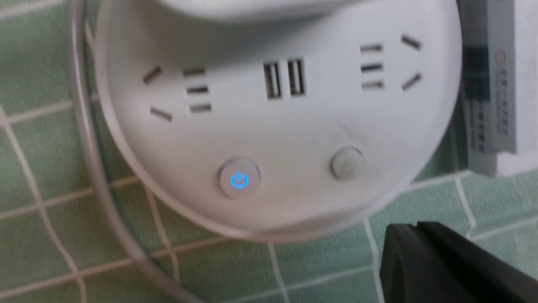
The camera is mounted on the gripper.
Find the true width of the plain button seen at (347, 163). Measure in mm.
13 mm.

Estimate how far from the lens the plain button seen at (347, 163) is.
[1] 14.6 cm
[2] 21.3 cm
[1] 14.6 cm

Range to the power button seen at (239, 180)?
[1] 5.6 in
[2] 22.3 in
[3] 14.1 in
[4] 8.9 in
[1] 5.6 in

